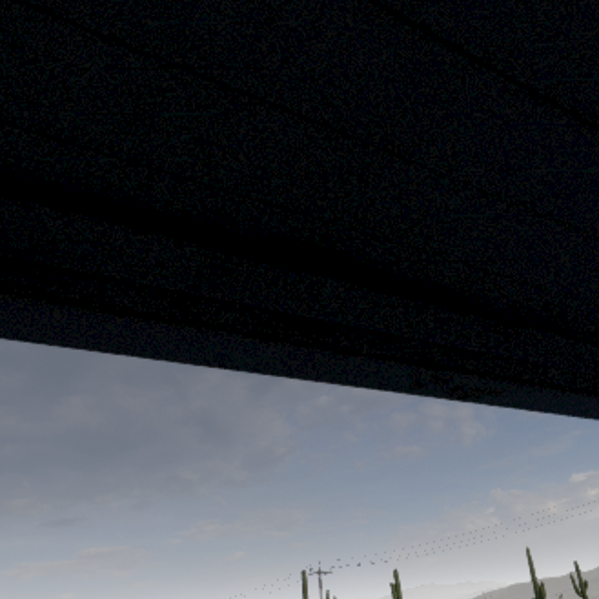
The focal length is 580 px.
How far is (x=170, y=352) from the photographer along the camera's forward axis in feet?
5.65

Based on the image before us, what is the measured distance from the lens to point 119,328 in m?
1.57

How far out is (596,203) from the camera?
1.67 metres

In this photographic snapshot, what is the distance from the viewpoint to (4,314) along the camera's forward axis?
1469 millimetres

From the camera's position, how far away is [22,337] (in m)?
1.59
